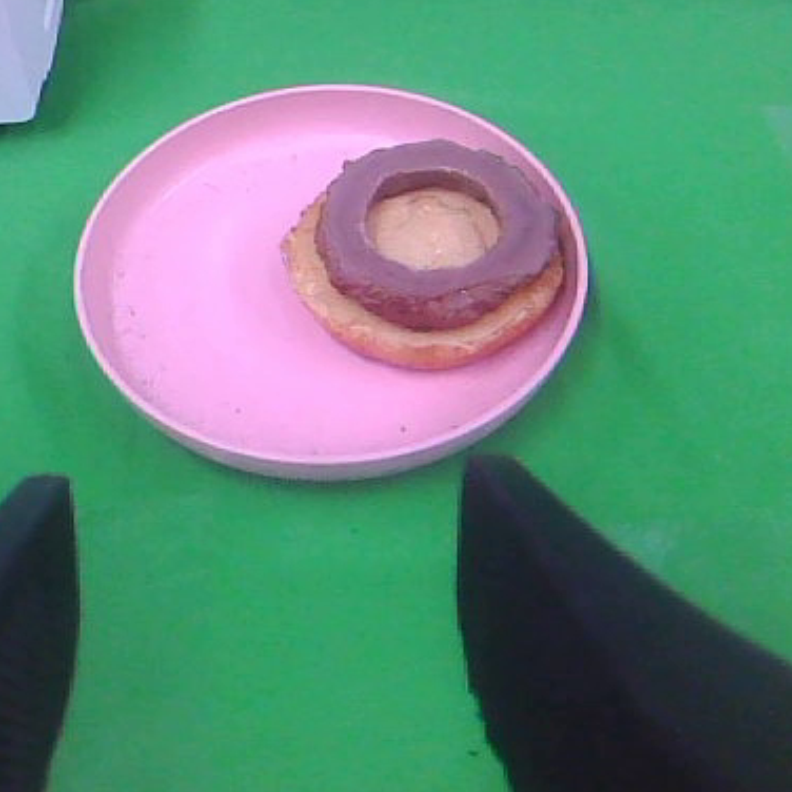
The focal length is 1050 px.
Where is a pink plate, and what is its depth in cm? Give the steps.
Position in the image: (196, 325)
Edge pixels: (76, 282), (586, 282)
Apparent size = 586 - 76 = 510 px
Physical size ≈ 21.1 cm
Depth = focal length · physical size / apparent size = 1050 · 21.1 / 510 = 43.4 cm
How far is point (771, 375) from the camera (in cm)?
42.6
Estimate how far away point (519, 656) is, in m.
0.098
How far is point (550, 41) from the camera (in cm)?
56.8
